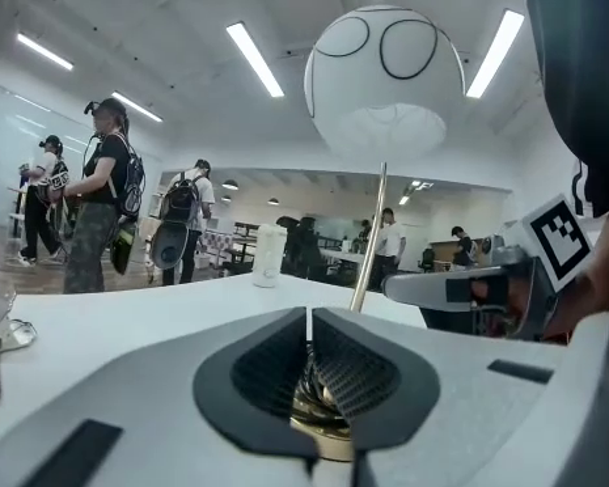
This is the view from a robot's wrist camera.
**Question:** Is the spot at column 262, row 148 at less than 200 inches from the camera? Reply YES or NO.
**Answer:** YES

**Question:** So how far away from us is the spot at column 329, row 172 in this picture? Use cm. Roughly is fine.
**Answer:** 331 centimetres

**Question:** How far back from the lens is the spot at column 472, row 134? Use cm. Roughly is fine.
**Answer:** 246 centimetres

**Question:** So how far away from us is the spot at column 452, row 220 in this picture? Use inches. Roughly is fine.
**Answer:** 145 inches

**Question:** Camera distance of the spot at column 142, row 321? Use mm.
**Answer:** 277 millimetres

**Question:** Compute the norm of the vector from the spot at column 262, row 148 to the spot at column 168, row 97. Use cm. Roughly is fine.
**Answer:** 272 centimetres

